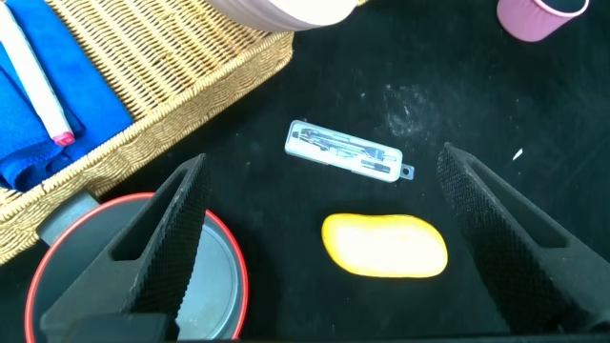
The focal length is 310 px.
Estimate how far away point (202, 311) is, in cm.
27.5
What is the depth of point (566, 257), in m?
0.073
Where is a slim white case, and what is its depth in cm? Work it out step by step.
Pixel: (318, 144)
Endpoints: (288, 135), (414, 171)
Apparent span = √((414 - 288)² + (171 - 135)²) = 131 px
Actual span ≈ 14.5 cm
Depth = focal length · actual span / apparent span = 310 · 14.5 / 131 = 34.3 cm
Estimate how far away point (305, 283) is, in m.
0.294
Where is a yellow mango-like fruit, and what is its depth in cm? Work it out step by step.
Pixel: (379, 246)
Endpoints: (324, 244), (445, 247)
Apparent span = √((445 - 324)² + (247 - 244)²) = 121 px
Actual span ≈ 11.2 cm
Depth = focal length · actual span / apparent span = 310 · 11.2 / 121 = 28.7 cm
